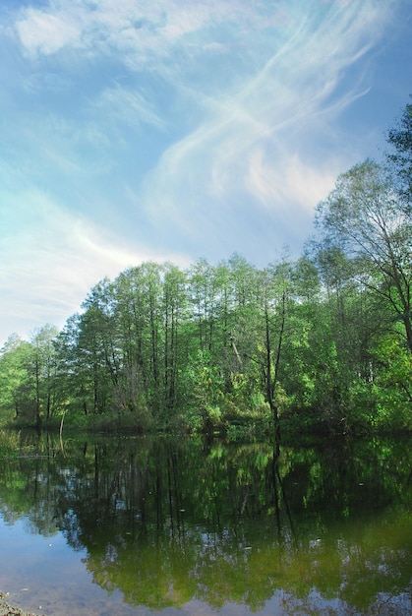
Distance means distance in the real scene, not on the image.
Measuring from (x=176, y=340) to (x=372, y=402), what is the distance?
2510 centimetres

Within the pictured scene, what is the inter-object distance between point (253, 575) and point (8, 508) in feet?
25.2

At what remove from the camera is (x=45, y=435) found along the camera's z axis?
40.3 m

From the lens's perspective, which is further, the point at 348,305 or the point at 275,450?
the point at 348,305

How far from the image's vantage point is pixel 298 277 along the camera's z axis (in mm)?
30406

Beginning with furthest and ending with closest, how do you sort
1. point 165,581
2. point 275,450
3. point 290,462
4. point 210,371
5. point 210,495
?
point 210,371 > point 275,450 > point 290,462 > point 210,495 > point 165,581

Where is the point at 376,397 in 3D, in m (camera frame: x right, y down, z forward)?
(8.80, 4.60, 22.38)

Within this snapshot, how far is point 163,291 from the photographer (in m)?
45.0

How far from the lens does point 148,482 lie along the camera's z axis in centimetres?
1374

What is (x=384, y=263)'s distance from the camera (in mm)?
22062

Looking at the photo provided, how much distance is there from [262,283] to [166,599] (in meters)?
24.5

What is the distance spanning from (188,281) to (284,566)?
38570 millimetres

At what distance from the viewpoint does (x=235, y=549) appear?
7.28 metres

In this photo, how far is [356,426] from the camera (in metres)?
23.4

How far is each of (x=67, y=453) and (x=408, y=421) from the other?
59.9ft

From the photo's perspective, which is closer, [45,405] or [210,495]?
[210,495]

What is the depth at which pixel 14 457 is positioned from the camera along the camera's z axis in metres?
21.8

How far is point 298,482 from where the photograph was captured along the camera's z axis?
41.2 feet

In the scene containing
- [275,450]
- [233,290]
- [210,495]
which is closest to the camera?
[210,495]

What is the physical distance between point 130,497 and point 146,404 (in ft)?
77.7

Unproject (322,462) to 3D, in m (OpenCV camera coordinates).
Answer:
(4.32, 5.77, 16.11)

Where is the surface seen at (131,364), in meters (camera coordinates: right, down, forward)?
(-7.01, 5.30, 40.59)

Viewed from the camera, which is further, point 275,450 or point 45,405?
point 45,405
